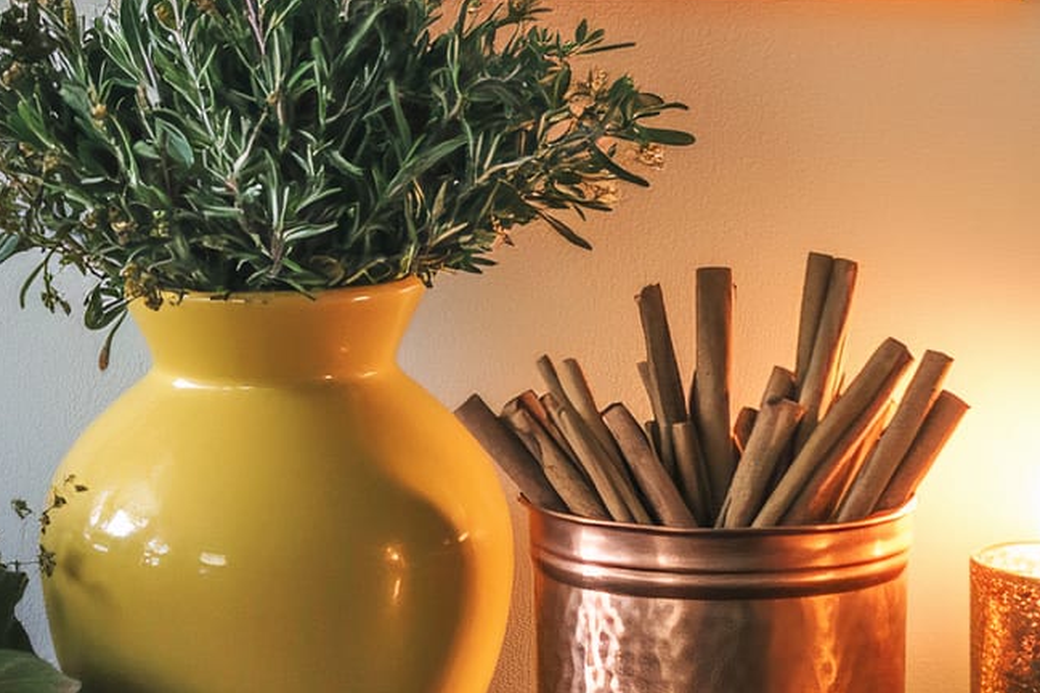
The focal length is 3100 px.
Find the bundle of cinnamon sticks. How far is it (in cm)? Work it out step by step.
Pixel: (713, 449)
Opposite edges: (477, 440), (963, 401)
Size in the image = √((963 - 477)² + (440 - 401)²) = 488 px
True size ≈ 17.0 cm
Depth = focal length × true size / size in the image = 3100 × 17.0 / 488 = 108.0 cm
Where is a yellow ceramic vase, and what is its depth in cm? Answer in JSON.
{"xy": [281, 557], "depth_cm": 104.9}
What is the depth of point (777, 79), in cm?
121.0
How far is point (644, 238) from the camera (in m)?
1.213
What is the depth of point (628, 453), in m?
1.080
